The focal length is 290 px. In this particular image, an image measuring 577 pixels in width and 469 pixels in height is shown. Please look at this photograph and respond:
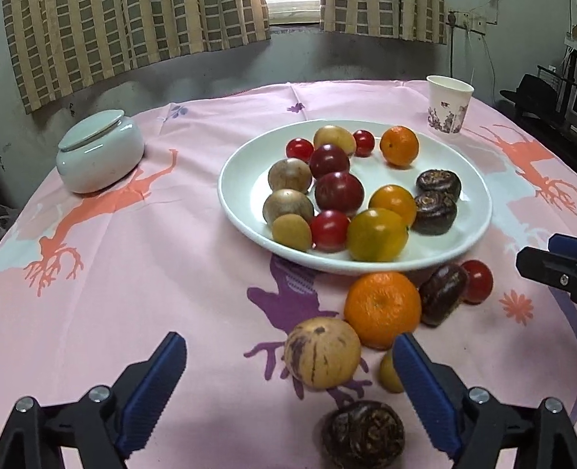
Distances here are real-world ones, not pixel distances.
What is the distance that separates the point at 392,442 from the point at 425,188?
0.692 feet

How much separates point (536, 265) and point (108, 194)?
432 mm

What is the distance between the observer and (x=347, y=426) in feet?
0.39

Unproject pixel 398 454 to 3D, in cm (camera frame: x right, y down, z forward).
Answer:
(5.4, 10.7, 10.6)

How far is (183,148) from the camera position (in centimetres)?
38.4

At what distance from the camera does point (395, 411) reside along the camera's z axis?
13.6 centimetres

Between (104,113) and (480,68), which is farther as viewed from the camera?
(480,68)

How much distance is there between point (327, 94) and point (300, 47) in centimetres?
54.1

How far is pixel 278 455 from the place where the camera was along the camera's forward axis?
0.409 feet

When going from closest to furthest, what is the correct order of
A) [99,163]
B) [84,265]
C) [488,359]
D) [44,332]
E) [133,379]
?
[133,379]
[488,359]
[44,332]
[84,265]
[99,163]

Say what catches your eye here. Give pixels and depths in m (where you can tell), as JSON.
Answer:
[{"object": "small yellow fruit", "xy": [391, 372]}, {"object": "paper cup", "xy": [449, 103], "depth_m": 0.337}, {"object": "lidded white jar", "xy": [99, 152], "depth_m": 0.312}, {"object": "tan streaked fruit", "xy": [321, 352], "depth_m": 0.135}, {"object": "red tomato", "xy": [477, 280], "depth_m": 0.171}, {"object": "white plate", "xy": [240, 209]}]

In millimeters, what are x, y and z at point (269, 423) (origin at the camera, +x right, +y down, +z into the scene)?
(-10, 105, 139)

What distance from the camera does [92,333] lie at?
0.18 meters

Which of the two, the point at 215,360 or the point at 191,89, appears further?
the point at 191,89

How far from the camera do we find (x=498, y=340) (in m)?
0.16

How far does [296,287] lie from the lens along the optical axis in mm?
206

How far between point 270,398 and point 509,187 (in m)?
0.34

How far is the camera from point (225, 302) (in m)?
0.20
